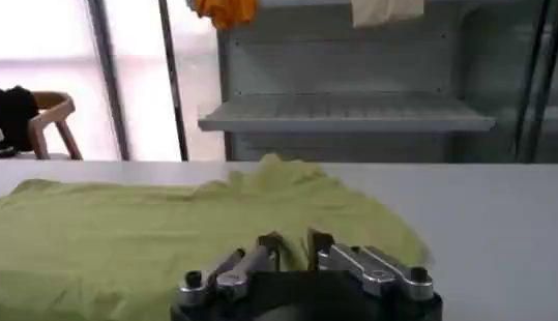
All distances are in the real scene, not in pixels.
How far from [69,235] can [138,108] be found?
1581mm

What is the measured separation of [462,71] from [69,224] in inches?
52.20

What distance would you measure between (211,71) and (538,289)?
1573 mm

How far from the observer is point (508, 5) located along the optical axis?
37.16 inches

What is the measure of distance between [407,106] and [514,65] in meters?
0.328

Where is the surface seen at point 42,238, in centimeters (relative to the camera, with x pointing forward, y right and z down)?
(36.7, -25.2, 8.4)

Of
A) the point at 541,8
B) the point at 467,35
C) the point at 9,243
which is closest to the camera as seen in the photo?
the point at 9,243

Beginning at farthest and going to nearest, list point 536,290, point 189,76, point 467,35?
point 189,76 → point 467,35 → point 536,290

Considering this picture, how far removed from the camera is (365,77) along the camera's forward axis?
134.3 centimetres

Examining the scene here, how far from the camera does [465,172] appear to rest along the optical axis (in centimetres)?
48.0

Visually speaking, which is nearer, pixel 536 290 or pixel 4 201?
pixel 536 290

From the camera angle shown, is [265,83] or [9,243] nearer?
[9,243]

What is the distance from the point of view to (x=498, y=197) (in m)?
0.405

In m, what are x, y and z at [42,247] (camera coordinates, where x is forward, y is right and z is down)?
(0.351, -0.242, 0.090)

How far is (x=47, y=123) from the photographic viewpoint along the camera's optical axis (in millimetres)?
1408

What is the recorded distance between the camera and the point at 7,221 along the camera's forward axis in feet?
1.340

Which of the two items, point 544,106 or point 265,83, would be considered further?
point 265,83

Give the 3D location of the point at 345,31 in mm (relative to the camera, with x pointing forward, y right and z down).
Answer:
(1297, 250, -485)

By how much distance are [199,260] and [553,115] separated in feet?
3.560

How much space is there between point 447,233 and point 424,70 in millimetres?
1117

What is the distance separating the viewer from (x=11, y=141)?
1.651m

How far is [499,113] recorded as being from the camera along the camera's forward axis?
99.1 cm

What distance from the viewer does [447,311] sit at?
245mm
